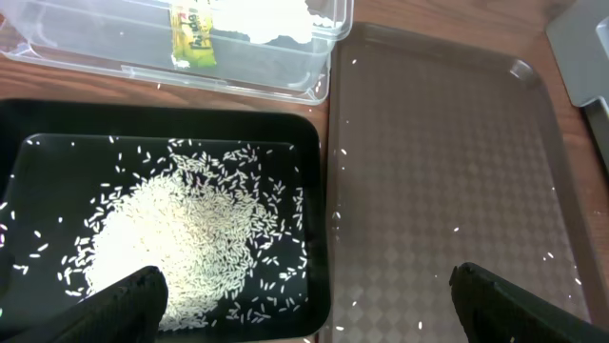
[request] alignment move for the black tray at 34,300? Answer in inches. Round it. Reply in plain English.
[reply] To center the black tray at 34,300 on the tool axis, the gripper moves 8 in to the left and 4 in down.
